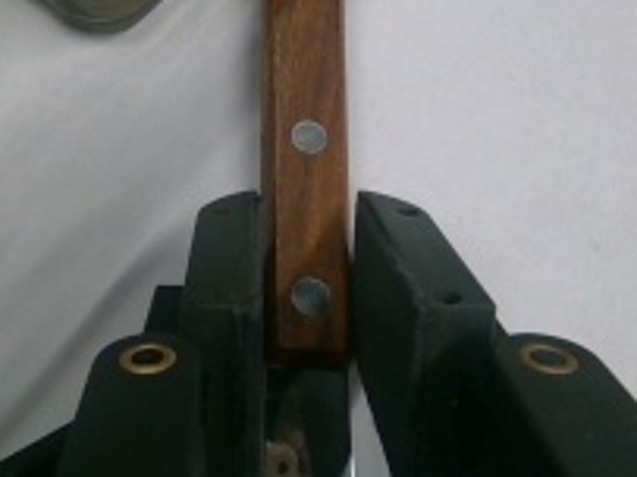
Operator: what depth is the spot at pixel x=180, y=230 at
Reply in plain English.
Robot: The z-distance from the camera to the spot at pixel x=180, y=230 is 11.5 centimetres.
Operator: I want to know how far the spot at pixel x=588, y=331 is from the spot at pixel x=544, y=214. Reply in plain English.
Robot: The straight-line distance between the spot at pixel x=588, y=331 and the spot at pixel x=544, y=214 is 2.2 centimetres.
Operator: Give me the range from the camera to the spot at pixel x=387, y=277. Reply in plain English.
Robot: Relative to the camera, the spot at pixel x=387, y=277 sits at a depth of 8.1 centimetres.
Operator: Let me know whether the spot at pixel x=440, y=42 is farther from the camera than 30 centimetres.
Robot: No
